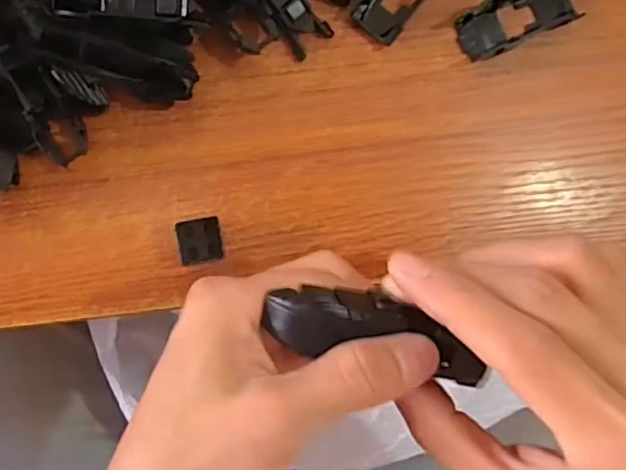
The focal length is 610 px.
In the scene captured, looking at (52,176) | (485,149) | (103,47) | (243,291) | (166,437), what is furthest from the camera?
(485,149)

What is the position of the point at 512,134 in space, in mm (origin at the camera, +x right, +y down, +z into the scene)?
(90, -47, 300)

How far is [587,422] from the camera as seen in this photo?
0.546 feet

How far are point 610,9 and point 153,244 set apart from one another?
0.239 metres

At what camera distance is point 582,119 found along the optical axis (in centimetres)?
30.5

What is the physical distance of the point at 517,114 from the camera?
301 millimetres

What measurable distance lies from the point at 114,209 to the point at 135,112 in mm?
46

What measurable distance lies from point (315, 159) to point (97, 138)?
0.334 feet

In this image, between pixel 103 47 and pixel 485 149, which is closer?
pixel 103 47

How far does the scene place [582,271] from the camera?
0.188m

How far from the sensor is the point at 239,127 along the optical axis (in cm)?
28.1

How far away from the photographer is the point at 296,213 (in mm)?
285

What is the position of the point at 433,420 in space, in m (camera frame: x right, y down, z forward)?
(0.036, 0.058, 0.200)

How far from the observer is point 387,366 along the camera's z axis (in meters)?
0.188

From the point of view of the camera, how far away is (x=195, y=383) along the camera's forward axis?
18.1 centimetres

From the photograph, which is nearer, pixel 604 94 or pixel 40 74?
pixel 40 74

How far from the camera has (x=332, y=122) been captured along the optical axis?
287 mm

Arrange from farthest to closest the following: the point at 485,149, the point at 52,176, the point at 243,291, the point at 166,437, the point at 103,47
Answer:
the point at 485,149, the point at 52,176, the point at 103,47, the point at 243,291, the point at 166,437

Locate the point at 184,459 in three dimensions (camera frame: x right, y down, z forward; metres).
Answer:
(-0.038, 0.064, 0.173)

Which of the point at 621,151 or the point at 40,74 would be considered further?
the point at 621,151

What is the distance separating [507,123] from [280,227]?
11.7cm

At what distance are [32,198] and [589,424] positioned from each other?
0.232 metres

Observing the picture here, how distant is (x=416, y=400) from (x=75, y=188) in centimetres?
17.5
